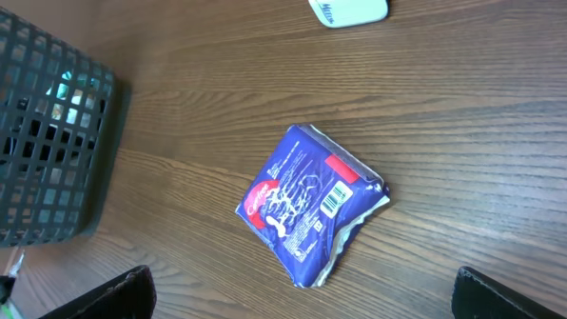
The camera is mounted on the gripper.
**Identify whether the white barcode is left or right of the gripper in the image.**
Right

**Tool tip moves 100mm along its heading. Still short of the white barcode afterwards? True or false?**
True

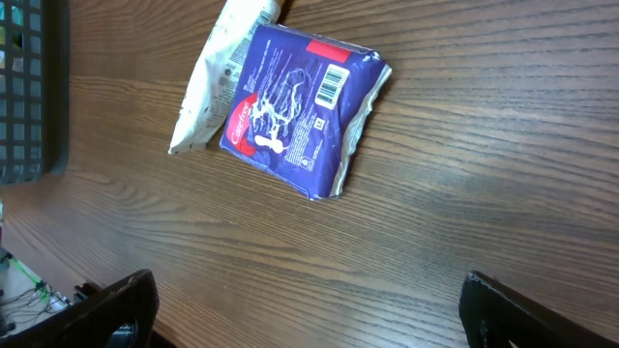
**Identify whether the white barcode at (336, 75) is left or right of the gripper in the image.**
Right

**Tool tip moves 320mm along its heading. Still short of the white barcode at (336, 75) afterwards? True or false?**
False

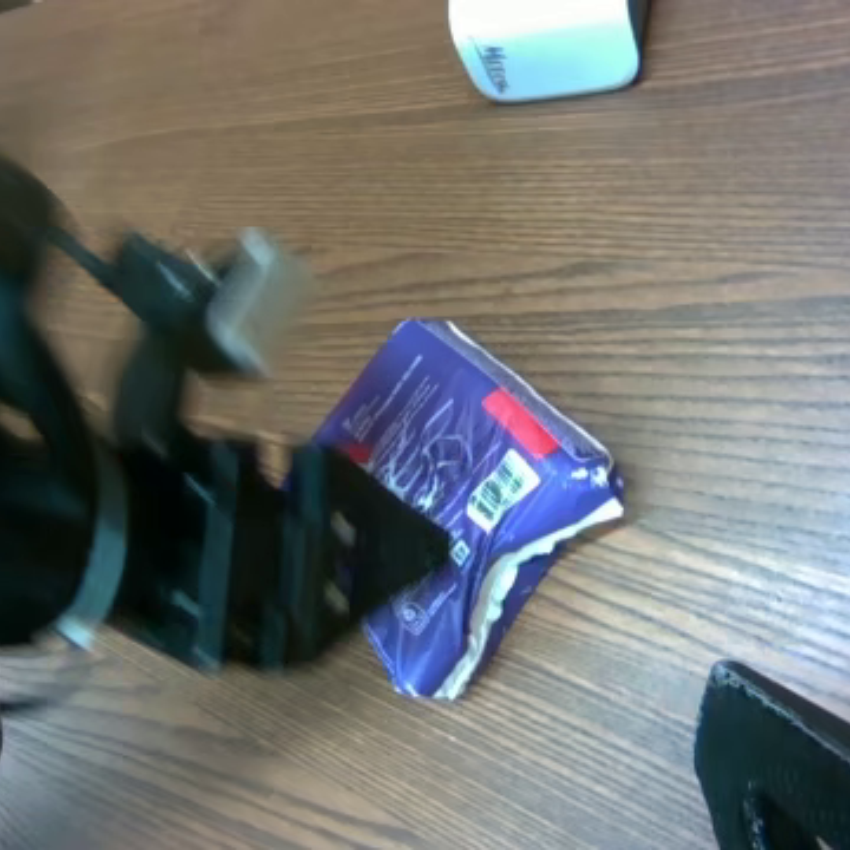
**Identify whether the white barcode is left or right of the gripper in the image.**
Right

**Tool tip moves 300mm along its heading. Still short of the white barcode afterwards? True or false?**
False

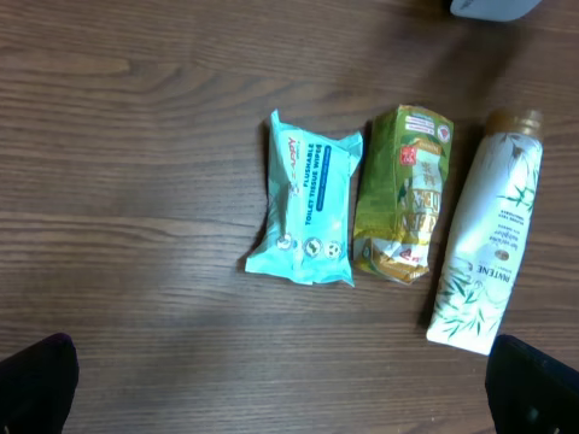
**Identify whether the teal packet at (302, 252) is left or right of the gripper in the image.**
Right

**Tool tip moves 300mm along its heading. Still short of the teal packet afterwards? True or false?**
False

